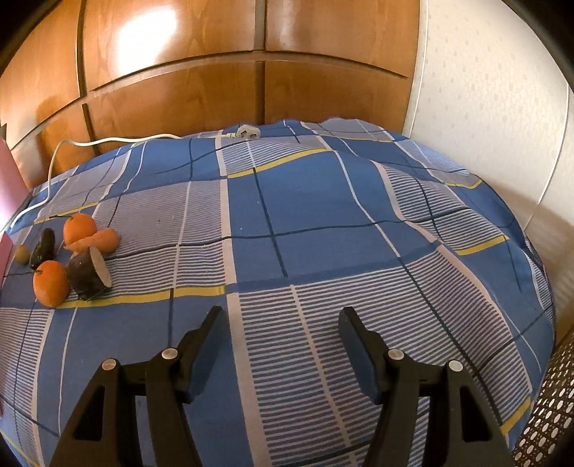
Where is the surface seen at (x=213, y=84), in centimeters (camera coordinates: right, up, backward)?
(-13.6, 32.6, -32.8)

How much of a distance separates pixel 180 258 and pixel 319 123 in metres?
0.425

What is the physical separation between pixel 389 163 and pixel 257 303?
306mm

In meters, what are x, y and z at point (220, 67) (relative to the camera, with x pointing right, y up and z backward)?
(-0.121, 0.354, -0.305)

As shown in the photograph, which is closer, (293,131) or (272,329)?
(272,329)

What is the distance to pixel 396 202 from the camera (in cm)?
21.0

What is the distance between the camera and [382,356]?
72 mm

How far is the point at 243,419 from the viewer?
0.082 meters

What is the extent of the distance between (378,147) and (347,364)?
0.376 meters

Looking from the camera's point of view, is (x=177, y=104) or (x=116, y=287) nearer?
(x=116, y=287)

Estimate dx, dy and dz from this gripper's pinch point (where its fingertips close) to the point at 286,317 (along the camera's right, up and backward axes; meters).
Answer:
(0.001, -0.003, 0.003)

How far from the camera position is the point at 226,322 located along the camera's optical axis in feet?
0.399

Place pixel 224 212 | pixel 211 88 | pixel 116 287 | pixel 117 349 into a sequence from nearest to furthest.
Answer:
pixel 117 349 < pixel 116 287 < pixel 224 212 < pixel 211 88

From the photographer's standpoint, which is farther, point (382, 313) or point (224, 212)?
point (224, 212)

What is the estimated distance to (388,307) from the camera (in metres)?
0.131

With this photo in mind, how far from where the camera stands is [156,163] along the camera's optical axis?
26.8cm

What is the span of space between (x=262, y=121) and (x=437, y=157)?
1.246 feet

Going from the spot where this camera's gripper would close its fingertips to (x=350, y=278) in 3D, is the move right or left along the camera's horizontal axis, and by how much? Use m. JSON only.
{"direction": "right", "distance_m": 0.047}

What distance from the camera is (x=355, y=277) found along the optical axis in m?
0.149

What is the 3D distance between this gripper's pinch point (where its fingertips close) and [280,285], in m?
0.019

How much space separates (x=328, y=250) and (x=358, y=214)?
2.43 inches

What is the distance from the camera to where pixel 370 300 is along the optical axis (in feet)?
0.444

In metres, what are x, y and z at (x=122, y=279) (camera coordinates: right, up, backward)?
(-0.124, -0.022, -0.138)

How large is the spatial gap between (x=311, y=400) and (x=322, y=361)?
23 mm

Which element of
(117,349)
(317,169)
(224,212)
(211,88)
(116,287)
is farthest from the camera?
(211,88)

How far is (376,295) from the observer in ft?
0.455

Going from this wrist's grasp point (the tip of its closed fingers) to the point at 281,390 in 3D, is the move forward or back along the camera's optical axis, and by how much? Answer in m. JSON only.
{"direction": "back", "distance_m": 0.034}
